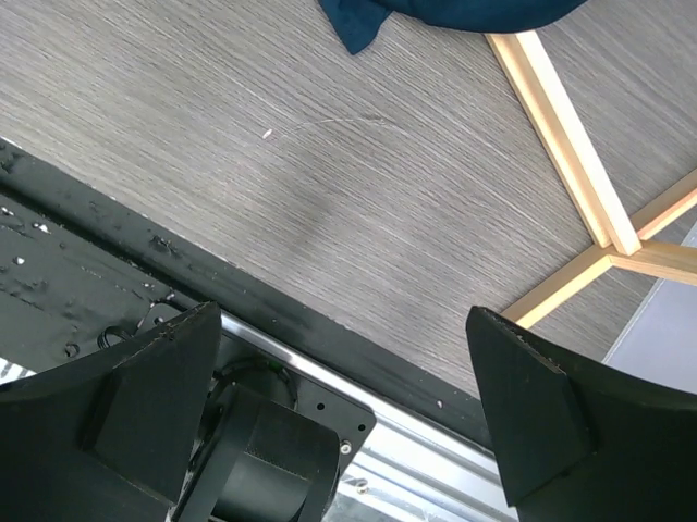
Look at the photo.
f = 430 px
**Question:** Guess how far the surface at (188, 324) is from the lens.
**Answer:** From the lens, the surface at (188, 324) is about 0.119 meters away.

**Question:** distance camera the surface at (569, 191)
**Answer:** From the lens, the surface at (569, 191) is about 0.344 meters away.

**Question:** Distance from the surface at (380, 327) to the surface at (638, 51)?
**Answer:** The segment joining the surface at (638, 51) and the surface at (380, 327) has a length of 0.305 meters.

